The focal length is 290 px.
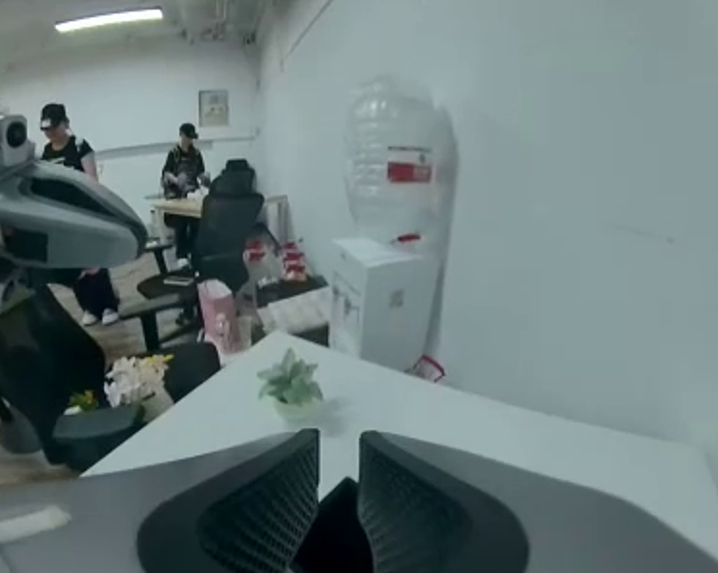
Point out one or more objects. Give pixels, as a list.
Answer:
- holder (317, 554)

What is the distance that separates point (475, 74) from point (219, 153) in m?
4.471

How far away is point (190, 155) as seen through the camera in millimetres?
2670

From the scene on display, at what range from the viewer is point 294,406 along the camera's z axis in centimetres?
38.6

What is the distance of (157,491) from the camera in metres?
0.066

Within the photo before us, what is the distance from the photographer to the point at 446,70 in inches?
29.68

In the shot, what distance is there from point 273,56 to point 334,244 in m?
3.173

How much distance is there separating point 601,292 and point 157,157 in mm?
5057

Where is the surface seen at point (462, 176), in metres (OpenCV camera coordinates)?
(0.300, -0.320, 0.798)

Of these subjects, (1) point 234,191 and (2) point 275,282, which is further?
(1) point 234,191

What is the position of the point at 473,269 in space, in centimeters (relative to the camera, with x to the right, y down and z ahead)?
(33.2, -5.1, 81.4)

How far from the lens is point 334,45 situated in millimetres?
1385

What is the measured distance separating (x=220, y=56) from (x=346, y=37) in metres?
3.606

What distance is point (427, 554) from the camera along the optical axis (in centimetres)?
6.3

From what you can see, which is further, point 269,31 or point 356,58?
point 269,31

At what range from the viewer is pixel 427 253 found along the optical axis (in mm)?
916

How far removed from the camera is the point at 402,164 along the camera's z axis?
0.781 meters

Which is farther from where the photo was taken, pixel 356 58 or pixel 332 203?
pixel 332 203
